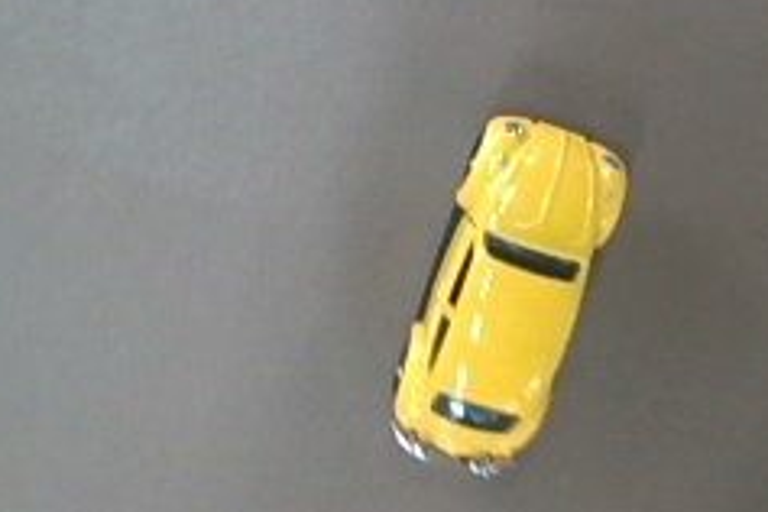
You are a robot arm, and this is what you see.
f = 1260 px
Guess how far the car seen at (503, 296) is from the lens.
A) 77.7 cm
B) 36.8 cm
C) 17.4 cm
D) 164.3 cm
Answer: B
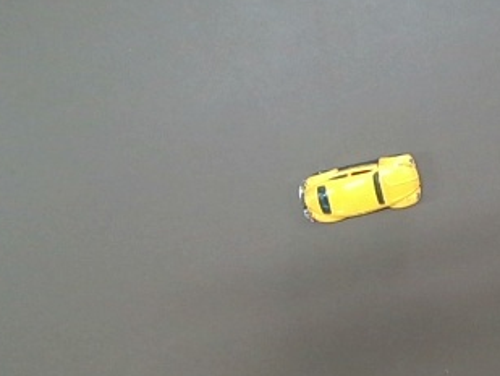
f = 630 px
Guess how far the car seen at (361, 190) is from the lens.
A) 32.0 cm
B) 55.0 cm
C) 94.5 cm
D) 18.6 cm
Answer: B
